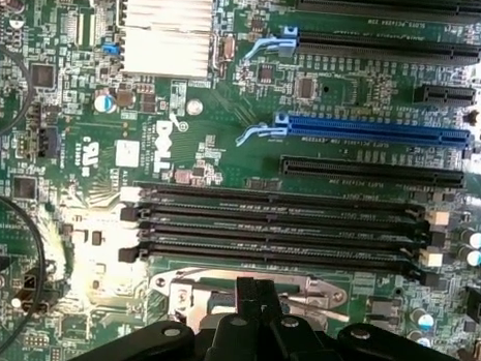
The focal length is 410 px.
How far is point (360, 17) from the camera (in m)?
0.199
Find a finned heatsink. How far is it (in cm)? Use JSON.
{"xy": [168, 14], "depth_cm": 19.1}
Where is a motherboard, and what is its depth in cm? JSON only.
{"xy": [308, 112], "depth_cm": 20.5}
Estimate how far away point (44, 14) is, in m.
0.200
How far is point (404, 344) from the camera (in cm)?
9.5
